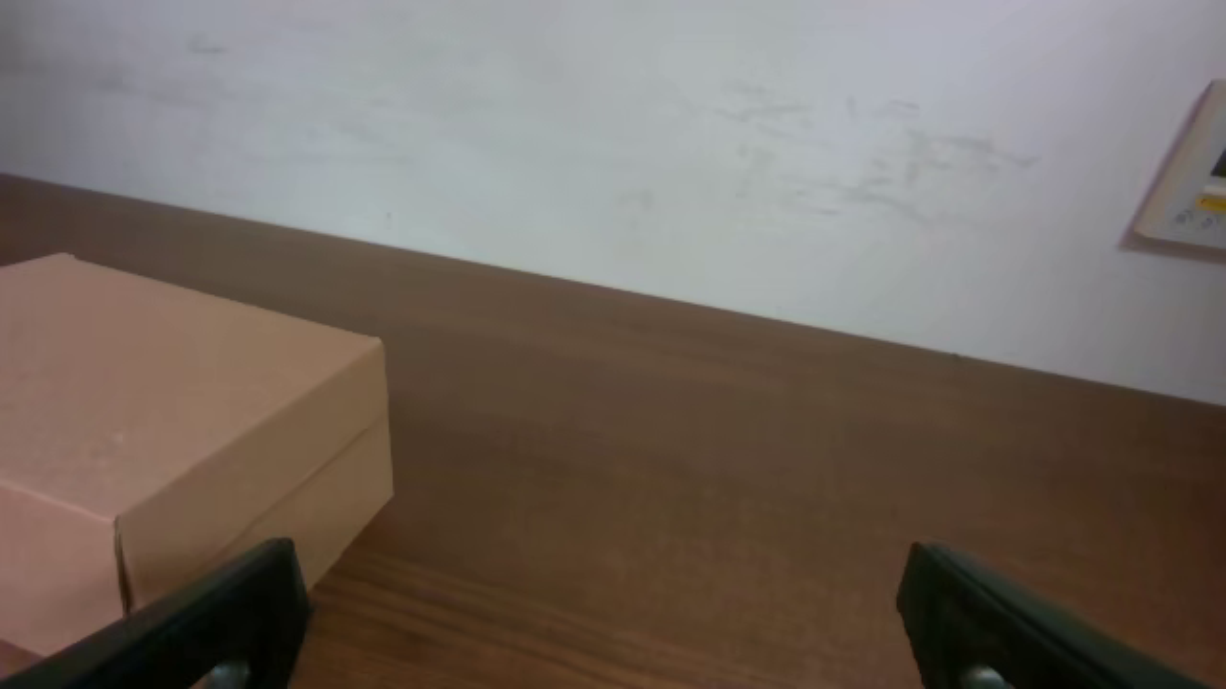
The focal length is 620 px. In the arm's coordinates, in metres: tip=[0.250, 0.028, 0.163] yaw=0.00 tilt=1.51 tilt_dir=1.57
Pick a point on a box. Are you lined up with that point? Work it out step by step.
Box: pixel (194, 404)
Where the gripper would land if it went straight down: below the image
Error right in the image ≈ -0.148 m
Error up in the image ≈ 0.124 m
Image right, in the arm's axes = (cos(yaw), sin(yaw)) = (cos(0.00), sin(0.00)) = (1.000, 0.000)
Image up, in the arm's axes = (-sin(yaw), cos(yaw)) = (0.000, 1.000)
Move = error right × image right + error up × image up = -0.148 × (1.000, 0.000) + 0.124 × (0.000, 1.000) = (-0.148, 0.124) m
Goal = tip + move = (0.250, 0.028) + (-0.148, 0.124) = (0.102, 0.152) m
Length of the move = √((-0.148)² + 0.124²) = 0.193 m
Lined up (within 0.02 m)? 0.193 ≥ 0.02, so no
